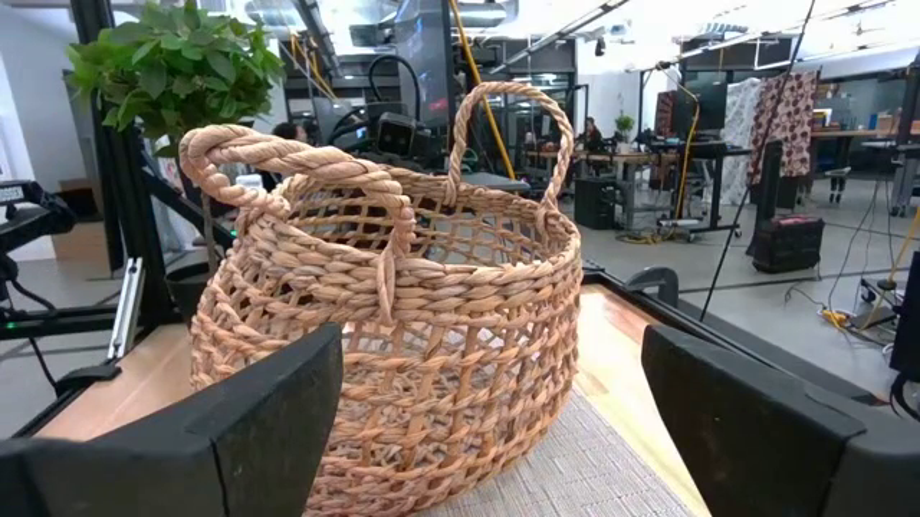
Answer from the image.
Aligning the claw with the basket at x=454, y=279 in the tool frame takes 1 centimetre to the left and 4 centimetres down.
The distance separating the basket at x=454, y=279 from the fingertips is 14 centimetres.
